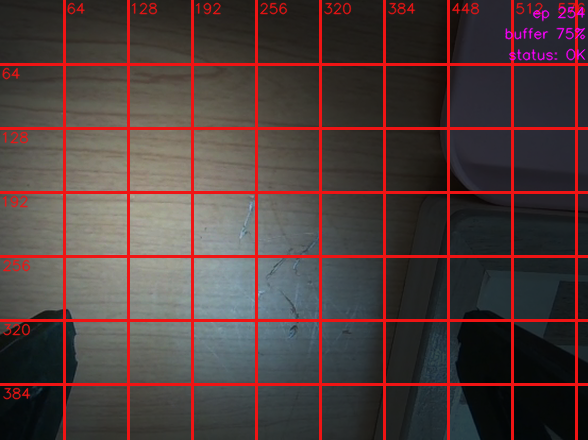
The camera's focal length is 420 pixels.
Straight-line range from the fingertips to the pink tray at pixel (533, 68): 15.4 centimetres.
